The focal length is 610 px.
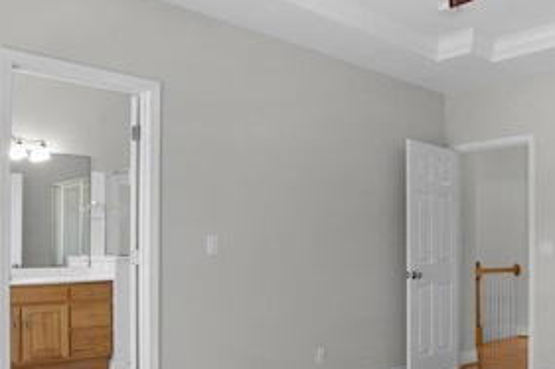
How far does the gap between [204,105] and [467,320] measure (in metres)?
3.34

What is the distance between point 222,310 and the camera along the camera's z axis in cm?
403

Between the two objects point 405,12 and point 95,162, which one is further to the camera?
point 95,162

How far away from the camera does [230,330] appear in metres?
4.05

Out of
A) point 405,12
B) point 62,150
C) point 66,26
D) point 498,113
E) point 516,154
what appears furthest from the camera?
point 516,154

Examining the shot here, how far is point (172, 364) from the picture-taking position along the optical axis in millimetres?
3779

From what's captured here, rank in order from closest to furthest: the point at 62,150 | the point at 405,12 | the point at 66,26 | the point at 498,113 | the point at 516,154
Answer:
the point at 66,26
the point at 405,12
the point at 498,113
the point at 62,150
the point at 516,154

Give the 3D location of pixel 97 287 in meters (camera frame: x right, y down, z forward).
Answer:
(-1.57, 0.94, 5.73)

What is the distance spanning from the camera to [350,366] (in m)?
4.72

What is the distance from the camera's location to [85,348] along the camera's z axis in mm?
5610

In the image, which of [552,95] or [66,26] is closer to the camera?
[66,26]

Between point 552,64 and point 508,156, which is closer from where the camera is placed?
point 552,64

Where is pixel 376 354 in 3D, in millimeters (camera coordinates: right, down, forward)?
(818, 1411, 4914)

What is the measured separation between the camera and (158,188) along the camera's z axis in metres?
3.86

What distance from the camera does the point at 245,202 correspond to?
4240mm

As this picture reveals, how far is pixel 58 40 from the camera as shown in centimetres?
362

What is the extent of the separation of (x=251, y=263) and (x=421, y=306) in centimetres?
171

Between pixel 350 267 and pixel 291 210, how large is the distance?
0.75 m

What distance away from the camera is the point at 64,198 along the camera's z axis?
6.31 meters

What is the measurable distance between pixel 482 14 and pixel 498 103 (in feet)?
4.10

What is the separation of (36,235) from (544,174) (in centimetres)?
460

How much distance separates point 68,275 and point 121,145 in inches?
55.7

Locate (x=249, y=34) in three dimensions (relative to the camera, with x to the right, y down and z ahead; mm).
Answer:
(-157, -990, 4428)
